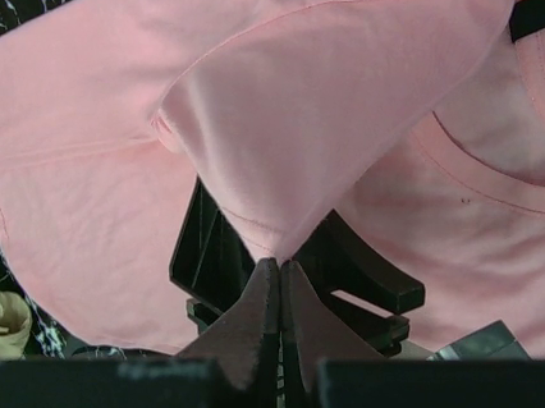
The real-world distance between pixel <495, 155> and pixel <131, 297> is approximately 37 cm.
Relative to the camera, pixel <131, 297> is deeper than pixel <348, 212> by 18 cm.
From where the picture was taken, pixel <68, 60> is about 41 cm away.
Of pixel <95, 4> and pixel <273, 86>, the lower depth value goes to pixel <273, 86>.
